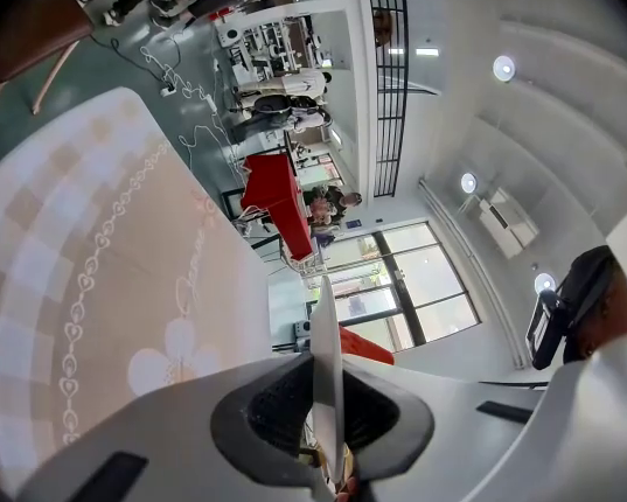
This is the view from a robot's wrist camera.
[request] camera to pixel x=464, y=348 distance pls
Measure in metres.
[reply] Around 2.89 metres
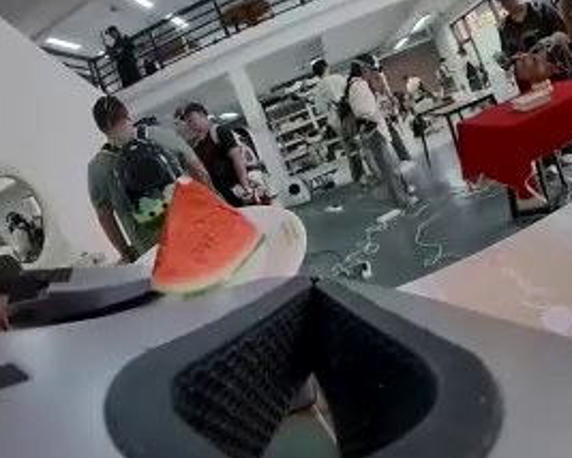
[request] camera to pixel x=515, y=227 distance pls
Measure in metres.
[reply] Around 1.82 metres
